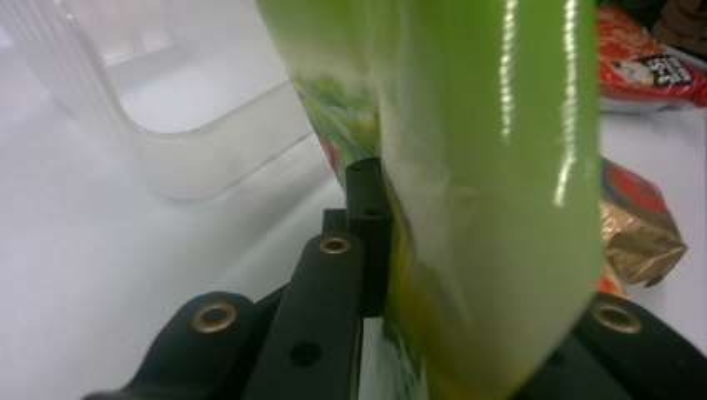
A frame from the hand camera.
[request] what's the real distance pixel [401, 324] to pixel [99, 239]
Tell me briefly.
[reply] ~5.6 inches
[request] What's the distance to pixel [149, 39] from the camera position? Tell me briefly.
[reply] Roughly 9.3 inches from the viewpoint.
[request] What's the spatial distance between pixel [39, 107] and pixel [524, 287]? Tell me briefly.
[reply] Estimated: 9.9 inches.
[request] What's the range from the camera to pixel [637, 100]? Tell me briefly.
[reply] It's roughly 10.8 inches from the lens.
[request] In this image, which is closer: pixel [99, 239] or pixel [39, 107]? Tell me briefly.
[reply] The closer one is pixel [99, 239].
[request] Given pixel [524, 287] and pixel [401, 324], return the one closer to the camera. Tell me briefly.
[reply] Pixel [524, 287] sits closer.
